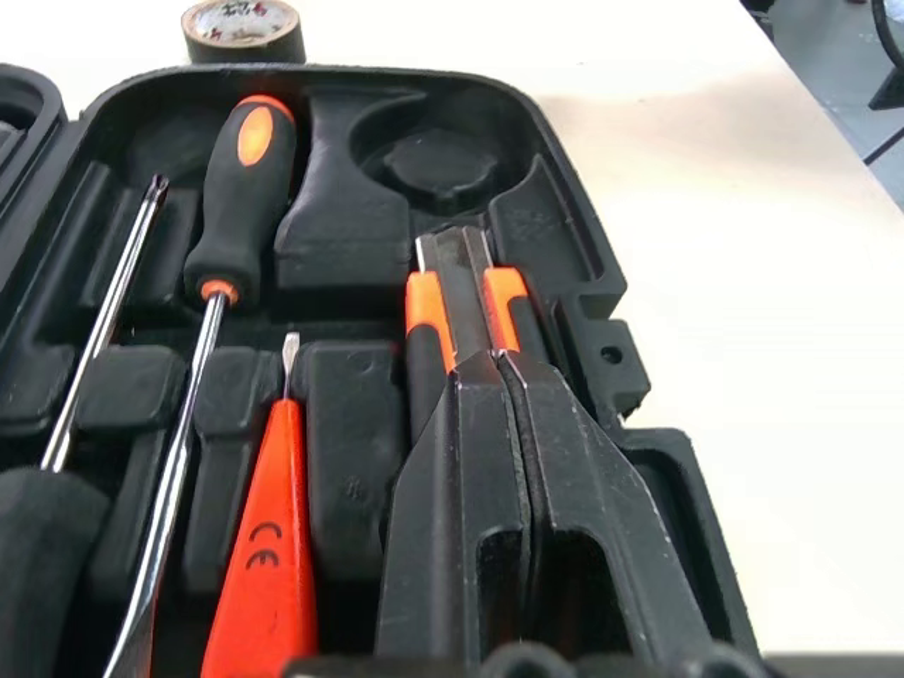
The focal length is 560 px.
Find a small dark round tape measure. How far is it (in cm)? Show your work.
Location: (245, 27)
Endpoints: (184, 31), (301, 31)
Span in the image = 301 − 184 = 117 px
Actual span ≈ 4.8 cm
Depth = focal length × actual span / span in the image = 560 × 4.8 / 117 = 23.0 cm
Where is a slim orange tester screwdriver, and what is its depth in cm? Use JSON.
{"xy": [266, 564], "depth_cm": 9.1}
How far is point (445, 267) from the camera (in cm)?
13.1
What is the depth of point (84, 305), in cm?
13.2
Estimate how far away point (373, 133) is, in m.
0.178
